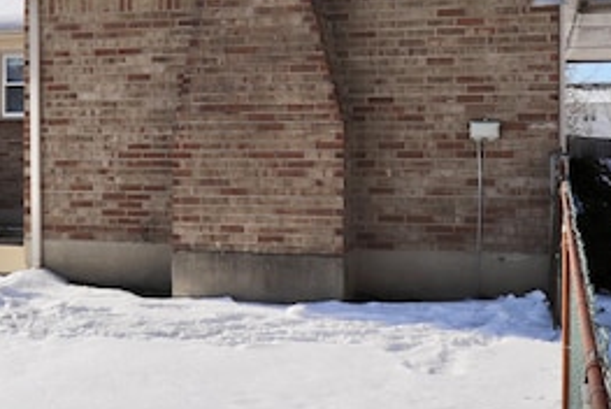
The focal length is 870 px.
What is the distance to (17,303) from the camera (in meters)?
7.24

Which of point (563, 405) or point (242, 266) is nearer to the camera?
point (563, 405)

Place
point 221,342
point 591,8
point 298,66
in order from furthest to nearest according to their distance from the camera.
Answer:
point 591,8 → point 298,66 → point 221,342

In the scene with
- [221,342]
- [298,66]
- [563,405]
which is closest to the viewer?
[563,405]

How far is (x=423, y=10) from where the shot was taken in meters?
7.44

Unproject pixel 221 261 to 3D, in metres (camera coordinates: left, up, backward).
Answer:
(0.74, -0.50, -7.66)

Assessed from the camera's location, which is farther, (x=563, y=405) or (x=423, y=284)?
(x=423, y=284)

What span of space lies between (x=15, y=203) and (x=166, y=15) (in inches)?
231

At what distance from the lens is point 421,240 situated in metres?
7.57

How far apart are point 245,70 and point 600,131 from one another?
47.2 metres

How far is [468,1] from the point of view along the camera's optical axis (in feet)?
24.1

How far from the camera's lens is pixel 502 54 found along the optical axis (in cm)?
731

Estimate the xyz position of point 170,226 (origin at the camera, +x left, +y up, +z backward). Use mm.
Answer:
(1252, -203, -8068)

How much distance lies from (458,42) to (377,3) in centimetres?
79

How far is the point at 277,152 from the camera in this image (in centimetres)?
746

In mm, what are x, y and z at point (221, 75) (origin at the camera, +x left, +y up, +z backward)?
(730, 1123, -7538)

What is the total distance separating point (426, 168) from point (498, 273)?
1.06m

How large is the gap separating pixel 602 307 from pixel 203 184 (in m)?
3.50

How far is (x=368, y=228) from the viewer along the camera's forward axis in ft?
25.2

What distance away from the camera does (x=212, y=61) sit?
7.54 meters

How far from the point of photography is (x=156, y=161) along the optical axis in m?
8.10

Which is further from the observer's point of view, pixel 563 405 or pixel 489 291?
pixel 489 291

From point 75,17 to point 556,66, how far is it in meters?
4.43
